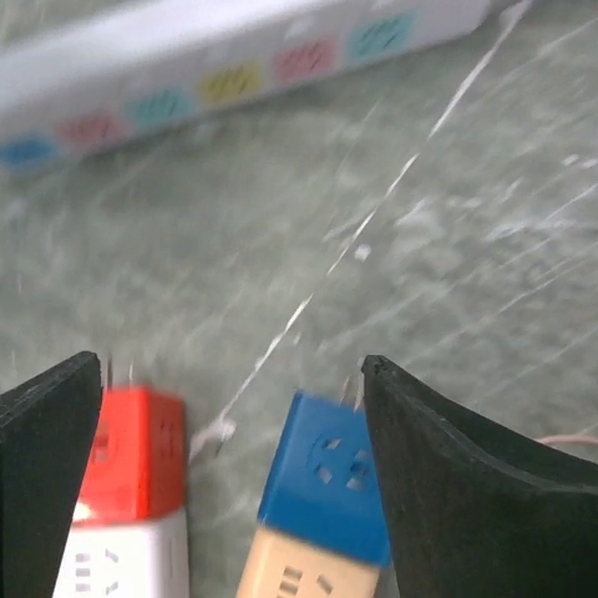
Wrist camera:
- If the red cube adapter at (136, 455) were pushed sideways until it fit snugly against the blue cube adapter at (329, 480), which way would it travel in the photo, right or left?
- Right.
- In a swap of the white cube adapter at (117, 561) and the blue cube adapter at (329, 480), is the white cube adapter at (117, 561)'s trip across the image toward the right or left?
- Right.
